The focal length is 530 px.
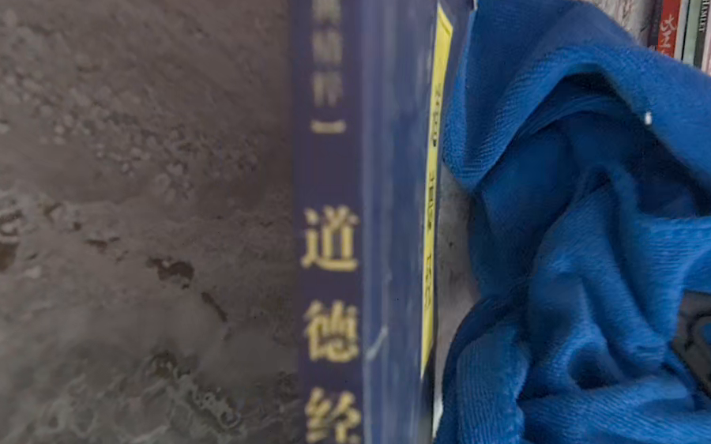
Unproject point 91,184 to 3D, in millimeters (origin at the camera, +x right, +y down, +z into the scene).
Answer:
(-49, -6, 103)

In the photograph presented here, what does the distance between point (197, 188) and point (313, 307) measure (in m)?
0.066

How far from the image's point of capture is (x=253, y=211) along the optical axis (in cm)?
13.3

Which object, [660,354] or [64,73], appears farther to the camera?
[660,354]

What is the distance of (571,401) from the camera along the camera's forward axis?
15.7 cm

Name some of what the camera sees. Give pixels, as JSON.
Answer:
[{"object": "book", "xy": [356, 133]}]

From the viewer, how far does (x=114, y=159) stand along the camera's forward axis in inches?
4.14

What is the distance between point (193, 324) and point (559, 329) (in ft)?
0.355

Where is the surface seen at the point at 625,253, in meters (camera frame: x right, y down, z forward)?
(0.084, 0.010, 0.161)

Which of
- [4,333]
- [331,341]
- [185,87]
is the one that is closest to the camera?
[331,341]

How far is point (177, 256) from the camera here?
118 millimetres

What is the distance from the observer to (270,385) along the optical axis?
146 mm

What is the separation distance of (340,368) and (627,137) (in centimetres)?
15.6

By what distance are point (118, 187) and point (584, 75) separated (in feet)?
0.523

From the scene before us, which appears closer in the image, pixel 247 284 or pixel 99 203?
pixel 99 203

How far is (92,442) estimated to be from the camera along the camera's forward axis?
0.108 m

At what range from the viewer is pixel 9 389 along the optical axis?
9.6cm

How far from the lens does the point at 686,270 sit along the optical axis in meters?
0.156
